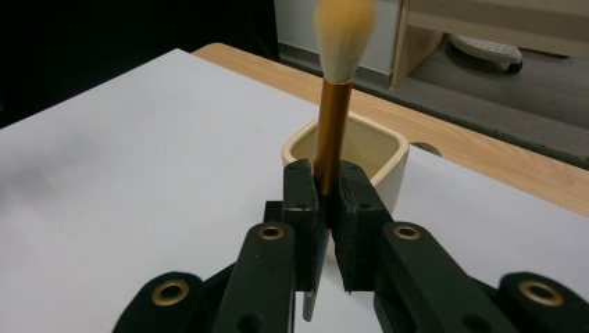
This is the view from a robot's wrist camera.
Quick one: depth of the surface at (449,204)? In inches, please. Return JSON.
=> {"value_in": 12.3}
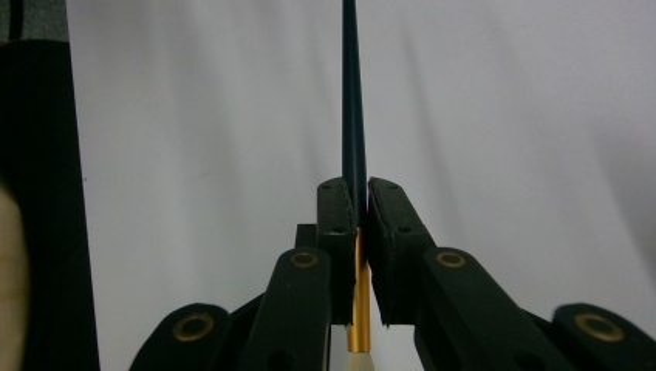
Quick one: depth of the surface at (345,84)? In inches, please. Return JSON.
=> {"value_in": 4.1}
